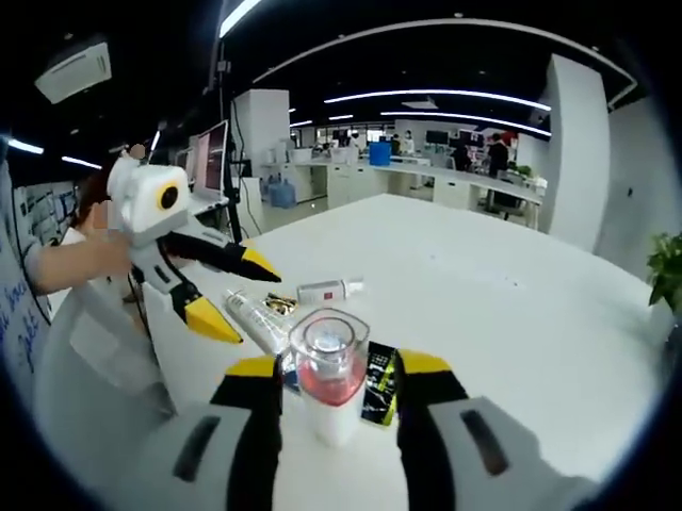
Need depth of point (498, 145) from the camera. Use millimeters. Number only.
2688
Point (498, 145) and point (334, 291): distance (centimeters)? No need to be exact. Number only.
398
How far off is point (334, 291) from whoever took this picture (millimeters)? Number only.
385
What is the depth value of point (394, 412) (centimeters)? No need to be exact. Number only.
20
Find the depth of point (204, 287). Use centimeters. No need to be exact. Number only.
43
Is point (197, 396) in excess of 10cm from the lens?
Yes.
